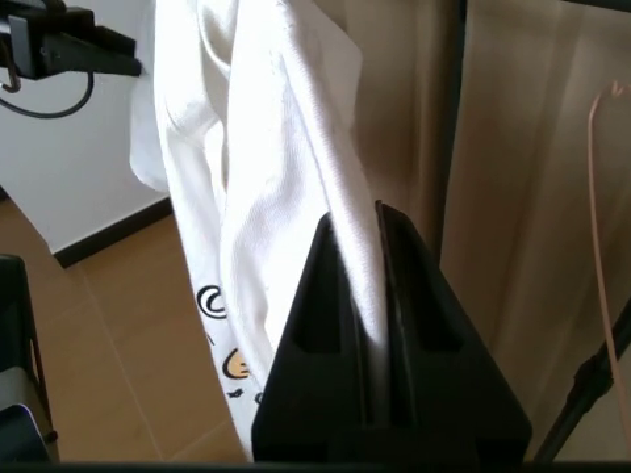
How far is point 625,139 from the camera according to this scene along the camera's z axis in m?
0.537

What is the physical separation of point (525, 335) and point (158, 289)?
1.247 metres

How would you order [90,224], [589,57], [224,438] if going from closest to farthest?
[589,57], [224,438], [90,224]

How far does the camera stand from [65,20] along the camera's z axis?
394 millimetres

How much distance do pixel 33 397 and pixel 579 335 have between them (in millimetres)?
868

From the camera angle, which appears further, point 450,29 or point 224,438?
point 224,438

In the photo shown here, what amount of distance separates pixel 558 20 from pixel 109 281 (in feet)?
5.381

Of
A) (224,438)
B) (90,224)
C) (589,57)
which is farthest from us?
(90,224)

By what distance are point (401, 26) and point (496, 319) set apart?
65.8 centimetres

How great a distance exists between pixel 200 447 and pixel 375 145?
95.4 centimetres

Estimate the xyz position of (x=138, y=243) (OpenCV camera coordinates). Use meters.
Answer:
(-0.732, 0.029, 1.783)

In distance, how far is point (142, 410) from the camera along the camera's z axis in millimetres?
1279

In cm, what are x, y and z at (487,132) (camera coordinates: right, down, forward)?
(27.6, -16.9, 67.2)

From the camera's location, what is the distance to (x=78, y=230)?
1737 mm

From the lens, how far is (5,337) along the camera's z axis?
482 mm

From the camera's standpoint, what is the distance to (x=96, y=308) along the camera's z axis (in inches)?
61.83

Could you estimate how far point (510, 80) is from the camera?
2.005ft

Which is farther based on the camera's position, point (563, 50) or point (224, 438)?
point (224, 438)

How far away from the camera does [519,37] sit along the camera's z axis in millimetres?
573

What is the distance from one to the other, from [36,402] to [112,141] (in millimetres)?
1359

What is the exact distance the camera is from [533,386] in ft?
3.190

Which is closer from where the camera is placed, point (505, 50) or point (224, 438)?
point (505, 50)

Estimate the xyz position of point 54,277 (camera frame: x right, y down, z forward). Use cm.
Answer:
(-103.9, 16.5, 171.5)
